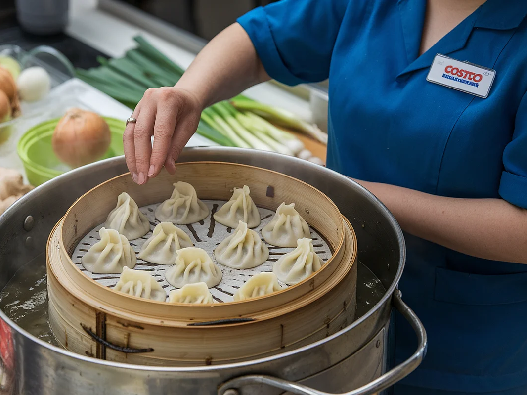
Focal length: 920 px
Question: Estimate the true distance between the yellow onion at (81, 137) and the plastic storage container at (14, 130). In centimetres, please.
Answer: 12.1cm

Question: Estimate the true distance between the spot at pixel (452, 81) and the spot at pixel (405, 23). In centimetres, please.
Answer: 9.4cm

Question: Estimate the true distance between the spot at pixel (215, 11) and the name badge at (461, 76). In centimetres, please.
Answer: 99.2cm

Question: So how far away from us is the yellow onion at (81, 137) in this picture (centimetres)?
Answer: 131.9cm

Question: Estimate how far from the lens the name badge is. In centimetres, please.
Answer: 97.7cm

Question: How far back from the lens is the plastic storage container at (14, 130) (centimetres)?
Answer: 137.0cm

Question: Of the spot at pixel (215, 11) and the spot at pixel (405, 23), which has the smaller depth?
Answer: The spot at pixel (405, 23)

